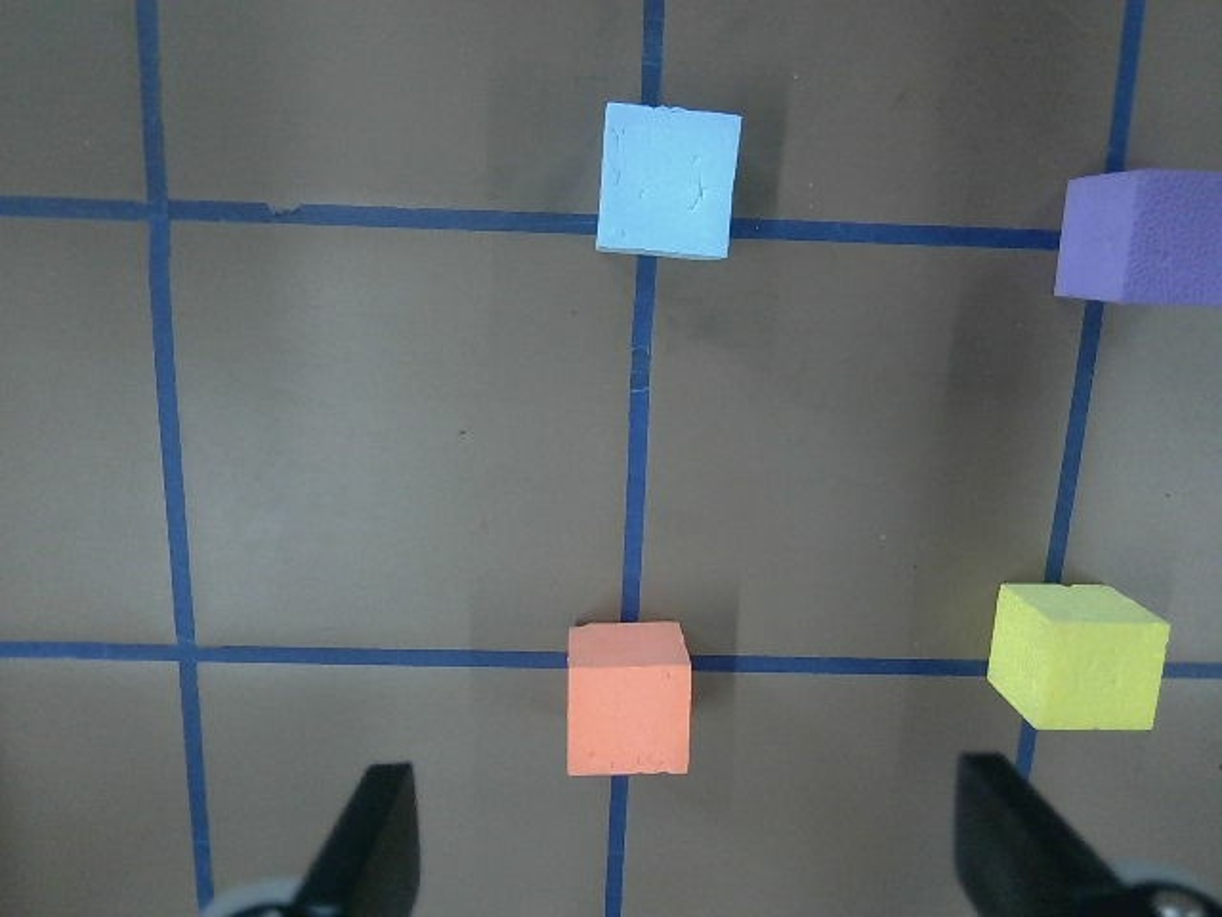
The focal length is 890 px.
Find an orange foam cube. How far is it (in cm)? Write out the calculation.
Position in the image: (629, 698)
Opposite edges: (630, 623), (630, 774)
Apparent span = 774 - 623 = 151 px
Actual span ≈ 7.7 cm
Depth = focal length × actual span / apparent span = 890 × 7.7 / 151 = 45.4 cm
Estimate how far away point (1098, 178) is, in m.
0.420
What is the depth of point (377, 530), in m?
0.477
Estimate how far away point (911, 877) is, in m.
0.533
